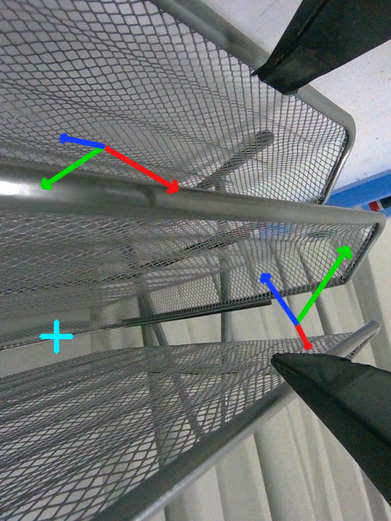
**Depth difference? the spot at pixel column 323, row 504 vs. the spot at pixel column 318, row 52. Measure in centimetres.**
48.9 cm

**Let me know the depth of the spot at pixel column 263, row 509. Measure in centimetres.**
48.9 cm

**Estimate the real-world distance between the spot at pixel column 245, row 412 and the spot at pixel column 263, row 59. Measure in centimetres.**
12.0 cm

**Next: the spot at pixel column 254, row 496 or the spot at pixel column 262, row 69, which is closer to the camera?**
The spot at pixel column 262, row 69

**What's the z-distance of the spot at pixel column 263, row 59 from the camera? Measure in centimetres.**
11.5 cm

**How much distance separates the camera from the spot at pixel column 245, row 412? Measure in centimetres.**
9.9 cm

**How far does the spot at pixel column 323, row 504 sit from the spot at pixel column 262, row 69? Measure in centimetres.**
71.7 cm

